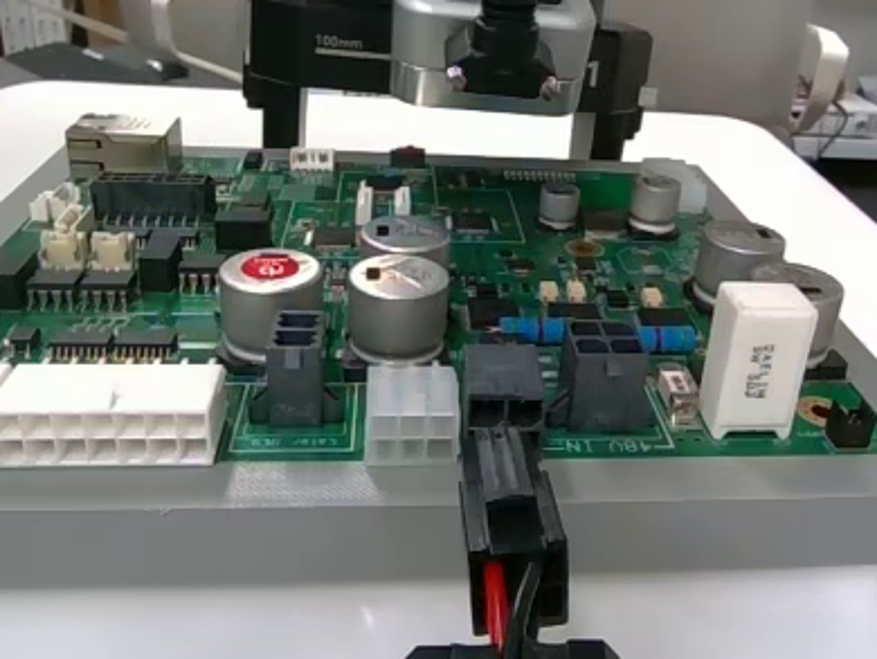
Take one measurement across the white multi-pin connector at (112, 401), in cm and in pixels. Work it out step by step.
Physical span ≈ 1.6 cm
Endpoints: (112, 365), (112, 466)
Span in the image = 466 − 365 = 101 px
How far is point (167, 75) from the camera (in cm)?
166.5
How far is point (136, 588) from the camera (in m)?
0.128
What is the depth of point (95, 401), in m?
0.127
